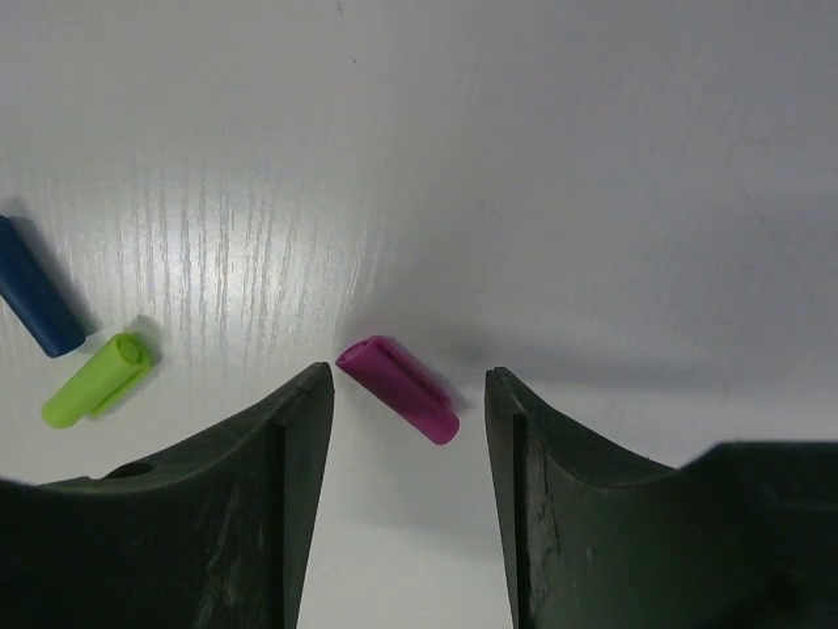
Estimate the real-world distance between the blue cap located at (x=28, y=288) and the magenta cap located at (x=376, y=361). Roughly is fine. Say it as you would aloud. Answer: Ten centimetres
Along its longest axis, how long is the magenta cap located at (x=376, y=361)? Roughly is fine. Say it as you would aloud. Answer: Four centimetres
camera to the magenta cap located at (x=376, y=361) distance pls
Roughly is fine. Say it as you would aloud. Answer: Fifteen centimetres
